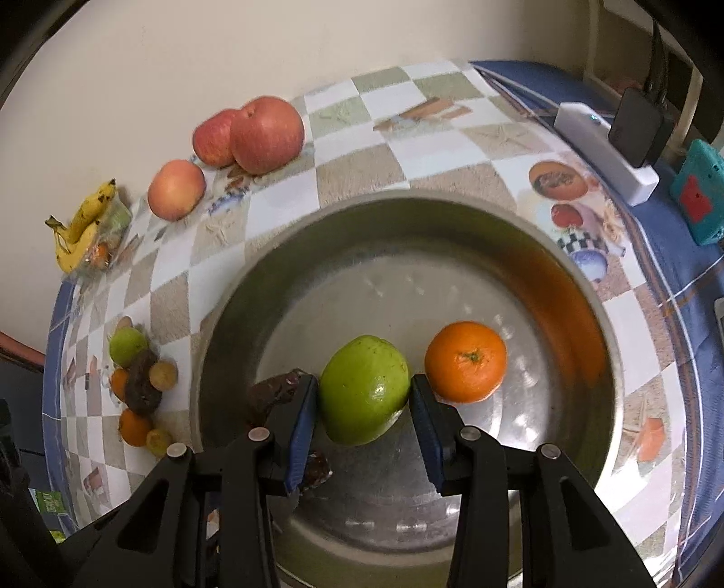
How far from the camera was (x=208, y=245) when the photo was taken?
21.4cm

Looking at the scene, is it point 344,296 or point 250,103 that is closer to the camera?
point 344,296

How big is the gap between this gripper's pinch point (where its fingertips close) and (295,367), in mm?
50

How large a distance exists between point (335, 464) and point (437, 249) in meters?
0.13

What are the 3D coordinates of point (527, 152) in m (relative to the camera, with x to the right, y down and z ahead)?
(0.127, -0.121, 0.158)

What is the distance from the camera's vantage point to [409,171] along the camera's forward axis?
0.582 ft

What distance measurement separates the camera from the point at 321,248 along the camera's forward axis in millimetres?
161

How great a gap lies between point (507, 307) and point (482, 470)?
0.10 meters

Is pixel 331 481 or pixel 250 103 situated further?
pixel 250 103

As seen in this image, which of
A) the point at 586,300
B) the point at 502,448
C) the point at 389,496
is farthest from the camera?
the point at 389,496

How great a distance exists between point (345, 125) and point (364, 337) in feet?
0.77

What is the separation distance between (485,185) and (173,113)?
1.335ft

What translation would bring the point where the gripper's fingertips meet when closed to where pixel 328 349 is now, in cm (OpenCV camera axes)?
(-2.0, -1.4, 2.9)

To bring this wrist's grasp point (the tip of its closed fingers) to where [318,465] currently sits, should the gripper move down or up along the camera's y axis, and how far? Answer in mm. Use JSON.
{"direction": "down", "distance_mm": 41}

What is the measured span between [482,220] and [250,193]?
0.20 metres

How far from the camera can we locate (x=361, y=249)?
0.16 meters

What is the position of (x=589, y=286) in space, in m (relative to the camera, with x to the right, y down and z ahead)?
(0.110, -0.012, 0.100)

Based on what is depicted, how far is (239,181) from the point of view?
24.7cm

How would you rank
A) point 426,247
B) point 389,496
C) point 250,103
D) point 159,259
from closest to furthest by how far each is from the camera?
point 389,496
point 426,247
point 250,103
point 159,259

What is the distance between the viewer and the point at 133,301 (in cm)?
23.1

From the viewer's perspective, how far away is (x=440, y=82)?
224 mm

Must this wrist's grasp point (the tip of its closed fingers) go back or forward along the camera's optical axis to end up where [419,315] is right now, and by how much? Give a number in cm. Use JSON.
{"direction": "forward", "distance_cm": 2.2}

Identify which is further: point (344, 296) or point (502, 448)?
point (344, 296)

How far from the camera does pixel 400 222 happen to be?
0.15m

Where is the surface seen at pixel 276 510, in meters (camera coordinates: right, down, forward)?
(-0.034, 0.080, 0.086)

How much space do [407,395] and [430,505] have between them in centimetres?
6.7

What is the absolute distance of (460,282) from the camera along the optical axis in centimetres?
14.9
